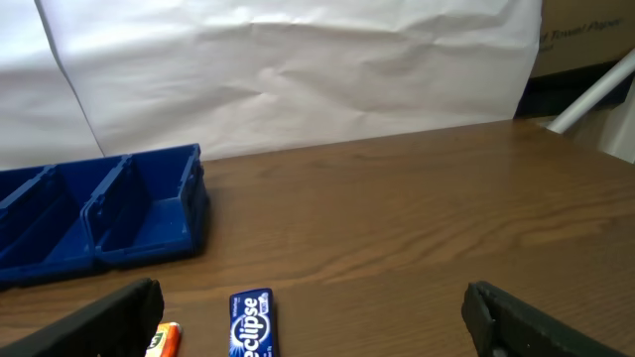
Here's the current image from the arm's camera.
Using the camera's axis convention (x forward, y right, z down), give the vector in centimetres that goes from the gripper's fingertips to the blue pack. -> (16.8, -5.2, 8.6)
